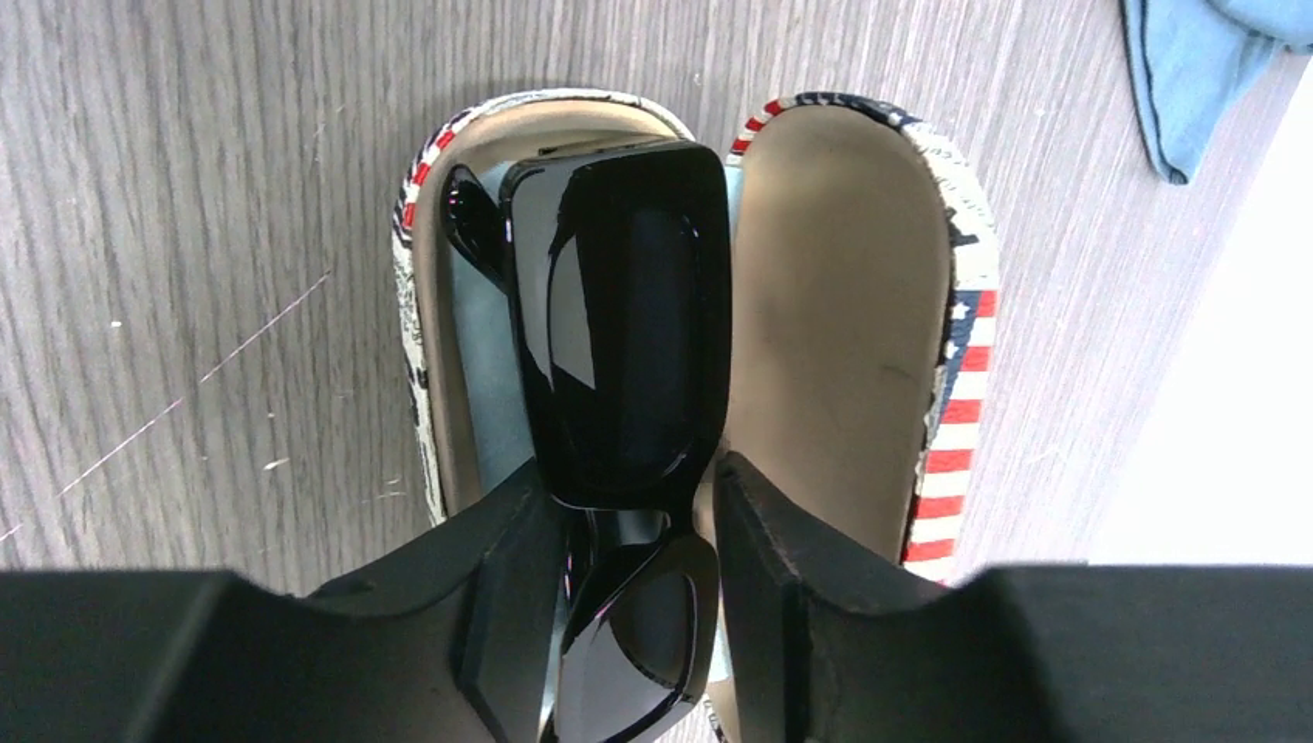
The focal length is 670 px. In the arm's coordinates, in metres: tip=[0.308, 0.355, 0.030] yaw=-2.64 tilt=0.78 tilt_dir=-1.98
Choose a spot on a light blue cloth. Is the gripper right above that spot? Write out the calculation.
Light blue cloth: at (1205, 45)
Where the gripper would land: (597, 435)
Gap right in the picture ≈ 0.293 m
Gap up in the picture ≈ 0.089 m
Picture right, in the arm's axes = (cos(yaw), sin(yaw)) = (cos(-2.64), sin(-2.64)) = (-0.877, -0.481)
Picture up, in the arm's axes = (-sin(yaw), cos(yaw)) = (0.481, -0.877)
Move = gap right · picture right + gap up · picture up = 0.293 · (-0.877, -0.481) + 0.089 · (0.481, -0.877) = (-0.214, -0.219) m
Goal = tip + move = (0.308, 0.355) + (-0.214, -0.219) = (0.094, 0.136) m
Distance to move = √((-0.214)² + (-0.219)²) = 0.306 m
Lined up (within 0.02 m)? 0.306 ≥ 0.02, so no
